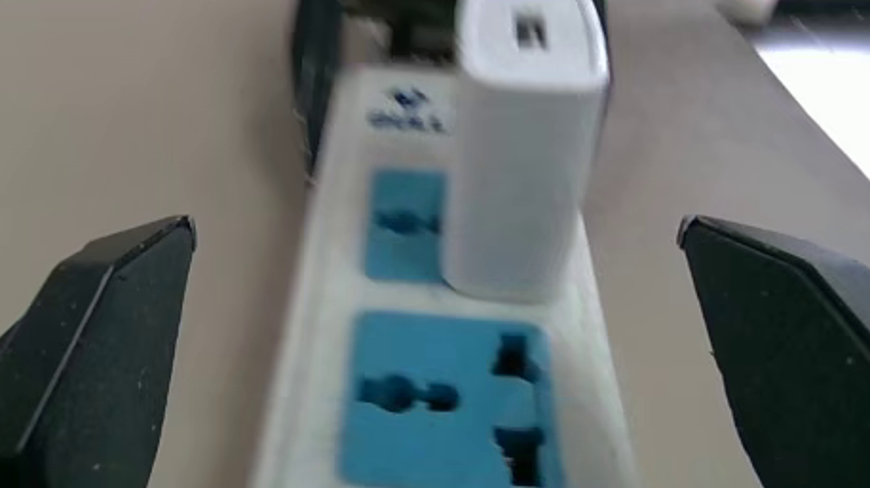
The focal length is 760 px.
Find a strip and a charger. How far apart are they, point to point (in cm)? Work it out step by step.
Strip: at (430, 450), depth ≈ 10.6 cm
Charger: at (527, 137), depth ≈ 11.7 cm
Difference in the image plane ≈ 4.8 cm
Depth difference = 11.7 - 10.6 = 1.1 cm
Straight-line distance = √(difference in the image plane² + depth difference²) = √(4.8² + 1.1²) = 4.9 cm
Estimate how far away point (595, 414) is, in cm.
11.1
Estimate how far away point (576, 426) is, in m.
0.109
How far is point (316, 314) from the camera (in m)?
0.132
